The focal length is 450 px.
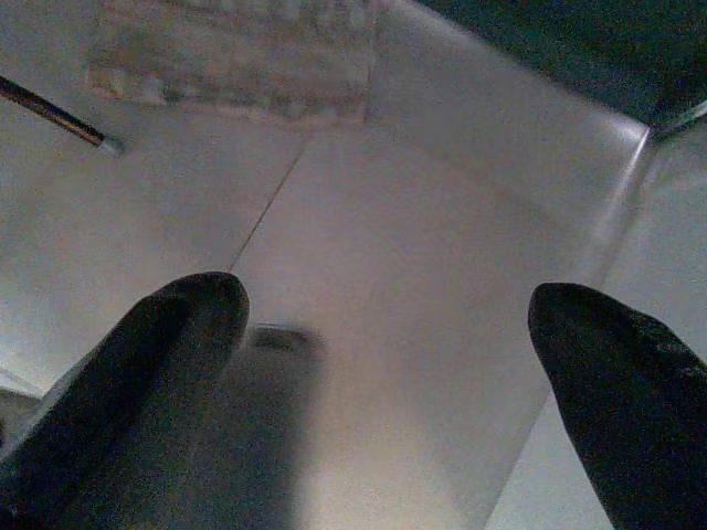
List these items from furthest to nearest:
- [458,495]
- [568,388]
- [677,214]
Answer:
1. [458,495]
2. [677,214]
3. [568,388]

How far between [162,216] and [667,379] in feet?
2.188

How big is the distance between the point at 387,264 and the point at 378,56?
32.9 centimetres

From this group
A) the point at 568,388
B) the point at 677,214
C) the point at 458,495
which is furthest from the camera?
the point at 458,495

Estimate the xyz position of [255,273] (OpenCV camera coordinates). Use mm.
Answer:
(-140, 19, 639)

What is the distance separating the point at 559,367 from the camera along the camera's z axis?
0.292 ft

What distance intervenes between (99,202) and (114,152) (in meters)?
0.075

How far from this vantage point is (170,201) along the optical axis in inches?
25.43

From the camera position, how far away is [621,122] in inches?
26.98

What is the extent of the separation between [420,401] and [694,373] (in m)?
0.603

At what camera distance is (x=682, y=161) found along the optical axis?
1.802 feet

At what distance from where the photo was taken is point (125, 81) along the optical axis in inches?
25.79

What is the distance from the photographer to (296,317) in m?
0.634

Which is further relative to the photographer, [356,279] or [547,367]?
[356,279]

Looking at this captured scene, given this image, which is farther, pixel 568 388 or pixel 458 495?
pixel 458 495

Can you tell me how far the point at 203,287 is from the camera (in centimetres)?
8.8

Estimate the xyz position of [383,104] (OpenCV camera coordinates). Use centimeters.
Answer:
(4.7, -24.1, 68.8)

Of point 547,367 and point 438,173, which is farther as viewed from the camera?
point 438,173

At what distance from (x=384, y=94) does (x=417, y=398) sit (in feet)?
1.508

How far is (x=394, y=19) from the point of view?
2.322ft

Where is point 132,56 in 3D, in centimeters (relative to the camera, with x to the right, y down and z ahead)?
(-32.8, -30.2, 65.7)

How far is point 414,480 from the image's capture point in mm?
621

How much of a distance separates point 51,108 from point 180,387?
709mm
